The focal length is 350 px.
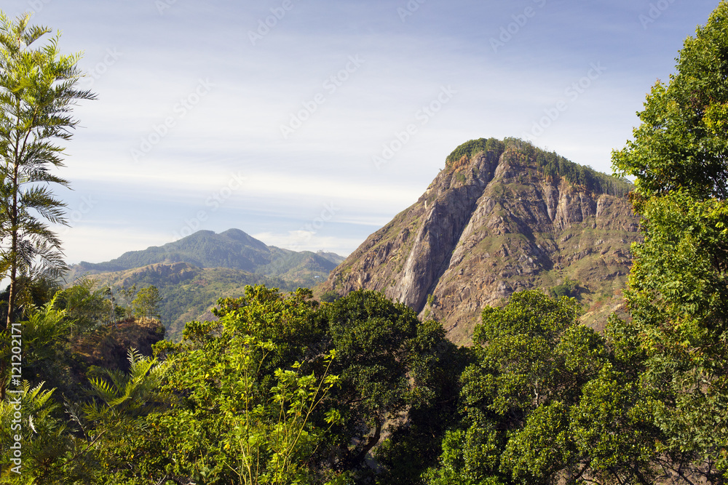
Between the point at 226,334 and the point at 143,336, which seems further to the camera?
the point at 143,336

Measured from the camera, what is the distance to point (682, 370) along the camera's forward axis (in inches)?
409

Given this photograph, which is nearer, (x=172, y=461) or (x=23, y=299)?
(x=23, y=299)

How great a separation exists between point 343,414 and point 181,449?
7.89 m

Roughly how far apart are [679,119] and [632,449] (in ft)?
38.6

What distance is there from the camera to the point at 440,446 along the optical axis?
17.7 m

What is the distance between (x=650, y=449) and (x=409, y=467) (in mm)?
9993

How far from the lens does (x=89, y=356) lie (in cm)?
4106

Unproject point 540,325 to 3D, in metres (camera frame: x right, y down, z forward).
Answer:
(10.10, 4.75, 19.88)

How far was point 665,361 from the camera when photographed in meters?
10.5

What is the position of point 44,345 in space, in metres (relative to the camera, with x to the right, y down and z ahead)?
(-6.52, 2.11, 7.10)

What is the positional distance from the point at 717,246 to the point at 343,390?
16377 millimetres

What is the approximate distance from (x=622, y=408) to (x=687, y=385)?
4.24 metres

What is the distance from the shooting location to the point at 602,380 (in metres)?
14.5

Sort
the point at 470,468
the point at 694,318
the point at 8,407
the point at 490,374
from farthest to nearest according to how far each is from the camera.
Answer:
1. the point at 490,374
2. the point at 470,468
3. the point at 694,318
4. the point at 8,407

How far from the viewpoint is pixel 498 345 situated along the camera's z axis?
61.5ft

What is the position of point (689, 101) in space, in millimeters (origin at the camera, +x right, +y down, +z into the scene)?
(10098, -4387, 10797)

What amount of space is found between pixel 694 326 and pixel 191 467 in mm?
14143

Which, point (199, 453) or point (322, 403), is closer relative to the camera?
point (199, 453)

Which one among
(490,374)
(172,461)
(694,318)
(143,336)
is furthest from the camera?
(143,336)

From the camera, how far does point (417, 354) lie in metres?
19.3

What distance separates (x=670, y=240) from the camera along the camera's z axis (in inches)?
382

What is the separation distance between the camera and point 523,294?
22.7 meters
